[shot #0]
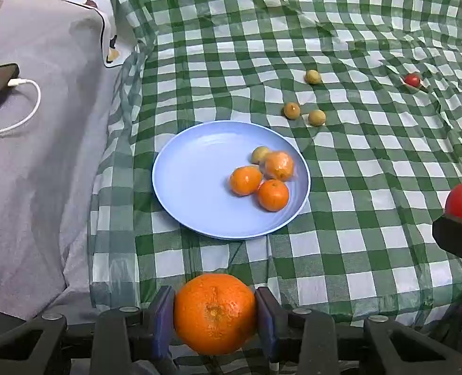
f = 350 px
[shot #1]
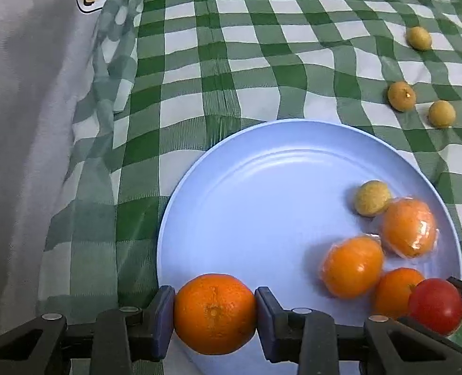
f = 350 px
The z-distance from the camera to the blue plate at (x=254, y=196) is 9.2 inches.
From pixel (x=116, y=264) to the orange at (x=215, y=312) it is 3.5 inches.
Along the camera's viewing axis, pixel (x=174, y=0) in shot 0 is 26.1 inches out.
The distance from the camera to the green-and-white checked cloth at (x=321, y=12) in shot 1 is 14.0 inches.
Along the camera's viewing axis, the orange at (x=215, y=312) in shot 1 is 4.9 inches out.
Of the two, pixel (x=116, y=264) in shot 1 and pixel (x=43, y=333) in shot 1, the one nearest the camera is pixel (x=43, y=333) in shot 1.
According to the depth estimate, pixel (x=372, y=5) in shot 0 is 28.2 inches from the camera.
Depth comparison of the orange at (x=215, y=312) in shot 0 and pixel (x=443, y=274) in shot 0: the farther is pixel (x=443, y=274) in shot 0.
